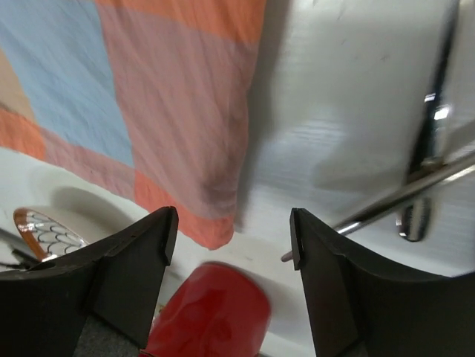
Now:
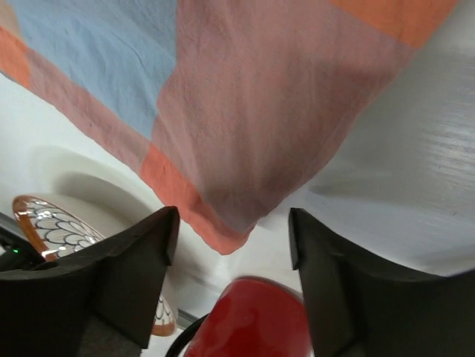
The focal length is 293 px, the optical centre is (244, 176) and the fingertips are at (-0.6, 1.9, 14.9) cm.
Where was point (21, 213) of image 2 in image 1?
[23, 227]
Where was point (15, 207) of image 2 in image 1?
[16, 221]
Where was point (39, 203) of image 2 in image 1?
[36, 217]
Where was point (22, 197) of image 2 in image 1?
[19, 211]
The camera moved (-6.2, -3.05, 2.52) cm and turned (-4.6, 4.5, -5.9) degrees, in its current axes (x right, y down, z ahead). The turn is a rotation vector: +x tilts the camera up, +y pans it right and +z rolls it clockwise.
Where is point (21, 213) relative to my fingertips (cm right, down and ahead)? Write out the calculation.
Match in image 1: (23, 227)
Lens distortion: small
With the camera's turn undone = (23, 227) rotated by (4.6, -4.5, 5.9) degrees = (-17, 180)
Parallax in x = -17 - 21 = -38 px
Pixels from centre = -17 - 244 = -261 px
Depth = (focal length * move right - pixels from centre * move ahead) / parallax = (293 * (-6.2) - (-261) * 2.52) / (-38) = (-1816.6 - (-657.72)) / (-38) = -1158.88 / (-38) = 30.5 cm
Right of the camera ~ -23.6 cm
Down from the camera ~ 3.9 cm
From the fingertips = (right, down, depth) - fingertips = (-23.6, 3.9, 30.5) - (-0.6, 1.9, 14.9) = (-23.0, 2.0, 15.6) cm
Between the fingers? no
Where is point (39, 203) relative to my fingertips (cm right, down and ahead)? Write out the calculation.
Match in image 1: (36, 217)
Lens distortion: small
With the camera's turn undone = (36, 217) rotated by (4.6, -4.5, 5.9) degrees = (-2, 171)
Parallax in x = -2 - 39 = -41 px
Pixels from centre = -2 - 244 = -246 px
Depth = (focal length * move right - pixels from centre * move ahead) / parallax = (293 * (-6.2) - (-246) * 2.52) / (-41) = (-1816.6 - (-619.92)) / (-41) = -1196.68 / (-41) = 29.2 cm
Right of the camera ~ -20.7 cm
Down from the camera ~ 2.7 cm
From the fingertips = (right, down, depth) - fingertips = (-20.7, 2.7, 29.2) - (-0.6, 1.9, 14.9) = (-20.1, 0.8, 14.3) cm
Between the fingers? no
